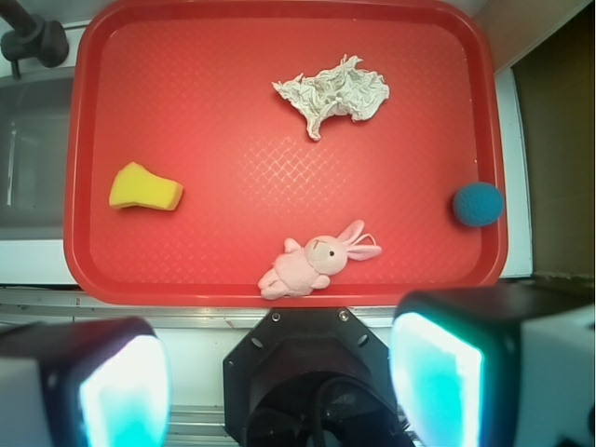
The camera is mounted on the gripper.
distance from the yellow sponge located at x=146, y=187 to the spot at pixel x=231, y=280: 11.0 cm
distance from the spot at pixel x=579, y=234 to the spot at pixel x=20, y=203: 53.0 cm
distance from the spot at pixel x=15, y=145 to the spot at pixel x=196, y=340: 27.3 cm
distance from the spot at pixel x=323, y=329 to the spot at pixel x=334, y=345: 2.0 cm
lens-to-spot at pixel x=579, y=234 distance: 24.5 cm
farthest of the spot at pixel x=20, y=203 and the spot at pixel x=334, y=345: the spot at pixel x=20, y=203
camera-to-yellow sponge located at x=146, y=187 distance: 25.7 cm
